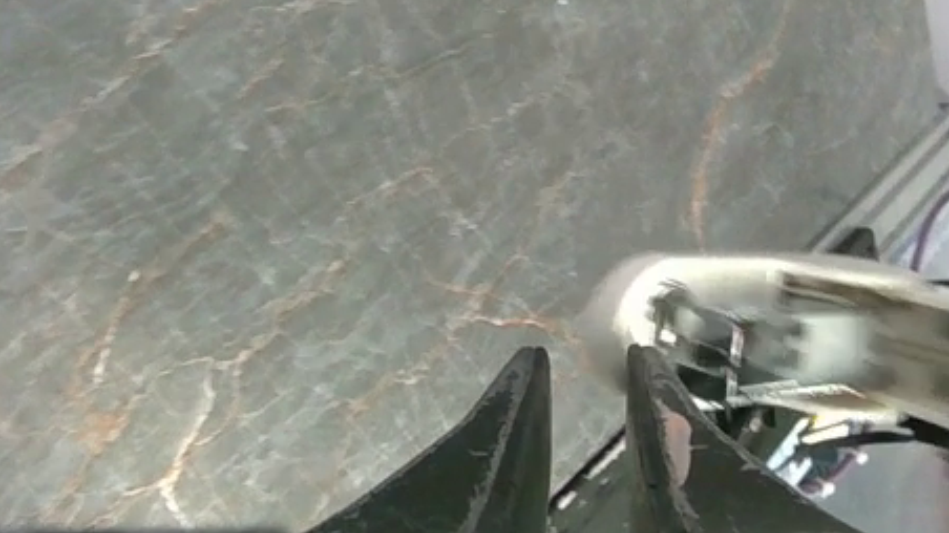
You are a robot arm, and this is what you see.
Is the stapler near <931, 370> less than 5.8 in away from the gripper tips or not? yes
